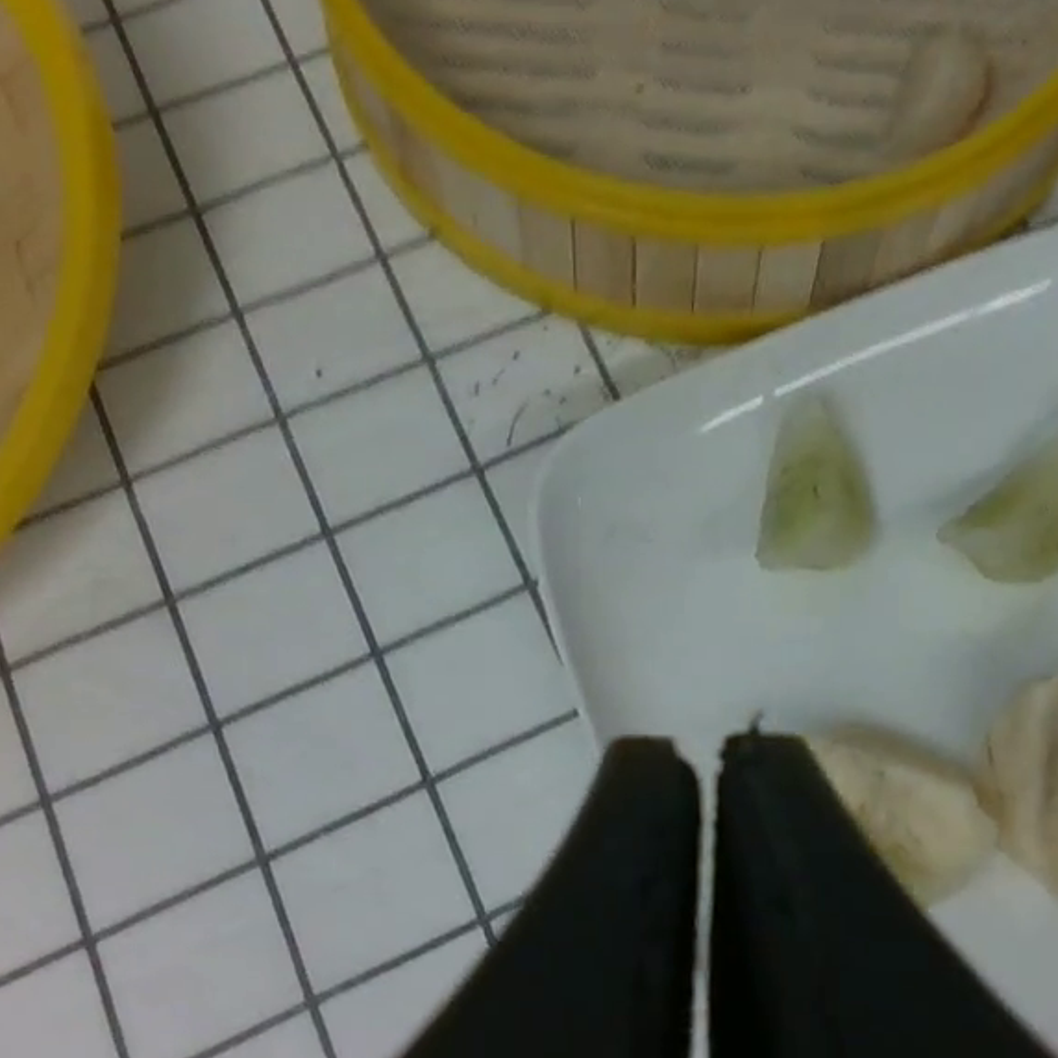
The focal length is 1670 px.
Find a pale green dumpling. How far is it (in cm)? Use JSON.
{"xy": [814, 504], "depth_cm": 46.3}
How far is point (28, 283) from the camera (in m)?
0.462
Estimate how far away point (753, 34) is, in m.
0.523
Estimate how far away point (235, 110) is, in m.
0.547
